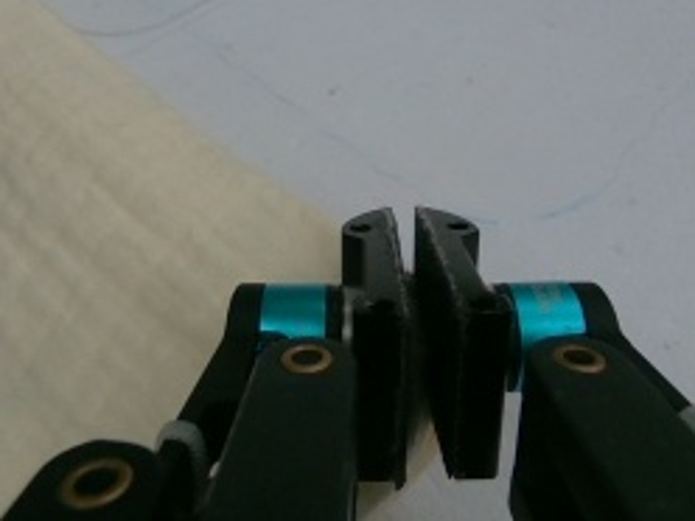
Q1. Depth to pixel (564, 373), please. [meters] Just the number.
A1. 0.067

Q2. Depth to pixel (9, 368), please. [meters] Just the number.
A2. 0.131

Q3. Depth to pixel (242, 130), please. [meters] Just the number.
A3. 0.167

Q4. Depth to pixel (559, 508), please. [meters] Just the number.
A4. 0.066

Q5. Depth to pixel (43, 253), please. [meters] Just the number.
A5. 0.146

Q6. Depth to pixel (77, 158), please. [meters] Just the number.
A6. 0.161

